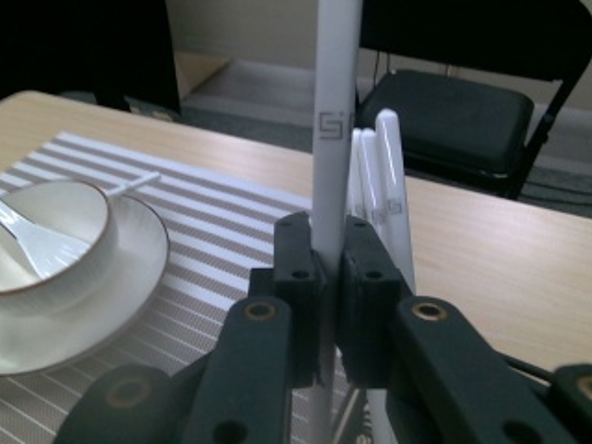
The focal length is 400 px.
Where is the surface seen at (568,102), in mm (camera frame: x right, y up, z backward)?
(878, 385, -1310)

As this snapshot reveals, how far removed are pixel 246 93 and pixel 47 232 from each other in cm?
179.0

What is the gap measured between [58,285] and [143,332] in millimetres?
76

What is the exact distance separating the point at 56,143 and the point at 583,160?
1.699m

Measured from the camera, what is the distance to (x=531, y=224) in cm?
38.2

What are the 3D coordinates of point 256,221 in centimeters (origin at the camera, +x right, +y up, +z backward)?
(-3.9, 0.1, -39.2)

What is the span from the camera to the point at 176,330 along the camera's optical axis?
1.009 ft

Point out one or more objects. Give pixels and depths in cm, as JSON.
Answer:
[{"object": "upright white chopstick", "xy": [333, 84], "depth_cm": 7.5}]

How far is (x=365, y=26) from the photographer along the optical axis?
0.776 m

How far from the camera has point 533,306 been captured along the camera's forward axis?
31.9 cm

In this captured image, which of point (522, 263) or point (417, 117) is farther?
point (417, 117)

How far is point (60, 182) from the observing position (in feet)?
1.068

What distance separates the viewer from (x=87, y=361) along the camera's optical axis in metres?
0.290

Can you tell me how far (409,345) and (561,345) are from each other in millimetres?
295

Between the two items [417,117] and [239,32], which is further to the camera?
[239,32]

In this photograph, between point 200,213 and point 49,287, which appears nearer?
point 49,287

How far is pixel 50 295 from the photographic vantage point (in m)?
0.258

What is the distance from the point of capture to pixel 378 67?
4.885ft
